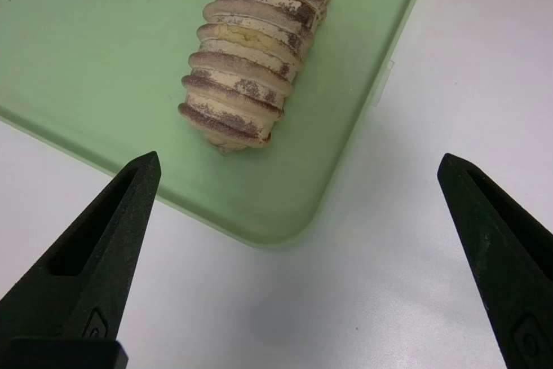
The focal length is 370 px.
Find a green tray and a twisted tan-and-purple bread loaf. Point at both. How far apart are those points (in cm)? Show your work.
Green tray: pixel (58, 50), depth ≈ 27.3 cm
Twisted tan-and-purple bread loaf: pixel (264, 16), depth ≈ 20.0 cm
Difference in the image plane ≈ 15.6 cm
Depth difference = 27.3 − 20.0 = 7.3 cm
Distance = √(difference in the image plane² + depth difference²) = √(15.6² + 7.3²) = 17.2 cm
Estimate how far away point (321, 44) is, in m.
0.235
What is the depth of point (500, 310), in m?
0.084
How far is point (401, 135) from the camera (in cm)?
22.2
